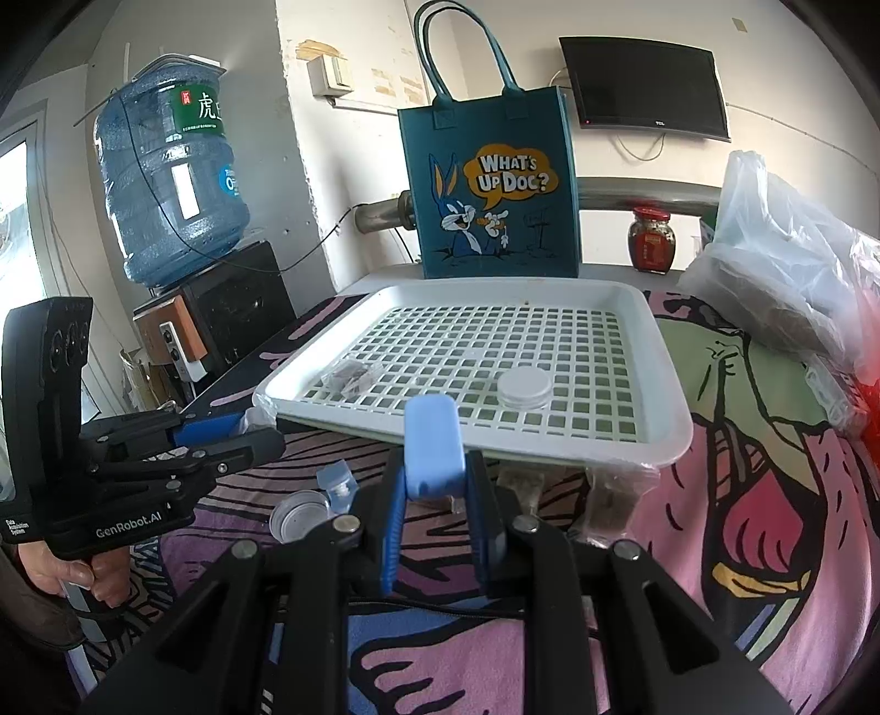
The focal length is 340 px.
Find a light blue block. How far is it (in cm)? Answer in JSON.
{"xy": [432, 435], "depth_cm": 11.5}
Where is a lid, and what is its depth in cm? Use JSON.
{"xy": [523, 388], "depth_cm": 22.2}
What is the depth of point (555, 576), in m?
0.058
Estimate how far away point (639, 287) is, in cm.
40.5
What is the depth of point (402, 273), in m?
0.611
